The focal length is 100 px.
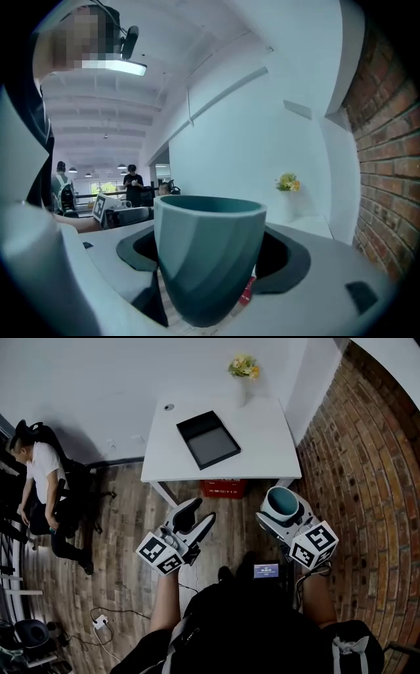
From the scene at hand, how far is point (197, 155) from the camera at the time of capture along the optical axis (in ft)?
4.787

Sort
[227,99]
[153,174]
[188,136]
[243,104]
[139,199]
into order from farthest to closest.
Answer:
[153,174] → [139,199] → [188,136] → [227,99] → [243,104]

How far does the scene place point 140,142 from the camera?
181.31 inches

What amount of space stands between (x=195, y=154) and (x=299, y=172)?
1.290 metres

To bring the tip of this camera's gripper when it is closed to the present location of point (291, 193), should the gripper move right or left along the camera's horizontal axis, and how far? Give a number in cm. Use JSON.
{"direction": "right", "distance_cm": 55.6}

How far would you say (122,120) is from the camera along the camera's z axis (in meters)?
2.611

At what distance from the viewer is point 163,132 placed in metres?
2.344

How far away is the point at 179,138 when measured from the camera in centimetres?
185.7

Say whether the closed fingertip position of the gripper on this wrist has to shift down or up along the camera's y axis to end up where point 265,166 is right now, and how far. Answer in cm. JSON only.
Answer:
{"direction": "up", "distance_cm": 6.8}

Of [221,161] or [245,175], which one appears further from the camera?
[221,161]

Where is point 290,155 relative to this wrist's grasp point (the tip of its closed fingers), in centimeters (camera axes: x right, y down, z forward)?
(62.5, -15.3, 53.5)

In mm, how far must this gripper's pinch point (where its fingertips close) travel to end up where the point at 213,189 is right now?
1153

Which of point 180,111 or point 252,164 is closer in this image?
point 252,164

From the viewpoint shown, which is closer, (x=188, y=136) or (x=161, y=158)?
(x=188, y=136)

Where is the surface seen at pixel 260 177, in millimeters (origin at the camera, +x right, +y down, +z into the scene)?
(448, 84, 822)

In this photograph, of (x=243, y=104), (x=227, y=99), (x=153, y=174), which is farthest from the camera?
(x=153, y=174)

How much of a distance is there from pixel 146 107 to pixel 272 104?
3118 millimetres

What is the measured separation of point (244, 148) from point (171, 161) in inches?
66.70

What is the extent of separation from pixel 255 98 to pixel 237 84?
0.967 ft

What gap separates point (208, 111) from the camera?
1268 mm

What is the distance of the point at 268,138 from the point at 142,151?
5722mm

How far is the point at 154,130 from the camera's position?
119.52 inches

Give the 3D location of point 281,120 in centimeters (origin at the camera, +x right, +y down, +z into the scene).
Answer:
(58.6, -40.0, 67.0)

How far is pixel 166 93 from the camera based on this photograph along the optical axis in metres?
2.248

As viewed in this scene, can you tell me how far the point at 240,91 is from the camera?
907 millimetres

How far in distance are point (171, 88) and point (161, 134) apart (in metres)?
1.275

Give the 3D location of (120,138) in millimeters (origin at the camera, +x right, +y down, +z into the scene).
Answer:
(-4338, -1479, 3701)
